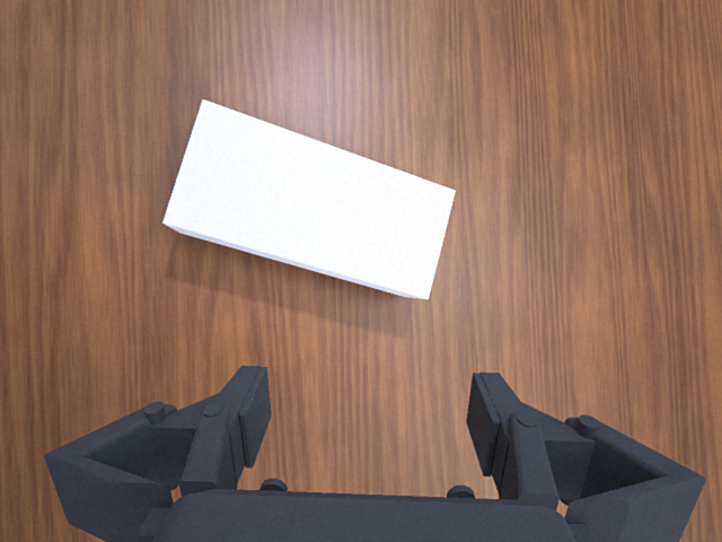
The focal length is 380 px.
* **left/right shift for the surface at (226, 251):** Left by 9.1 cm
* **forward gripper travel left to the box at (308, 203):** 10.8 cm
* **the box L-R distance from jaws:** Left by 3.5 cm
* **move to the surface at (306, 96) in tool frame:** Left by 4.4 cm / up by 10.0 cm / forward by 17.4 cm
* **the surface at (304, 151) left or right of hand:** Left
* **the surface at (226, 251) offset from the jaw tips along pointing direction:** 12.3 cm
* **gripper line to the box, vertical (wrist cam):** Up by 4.1 cm
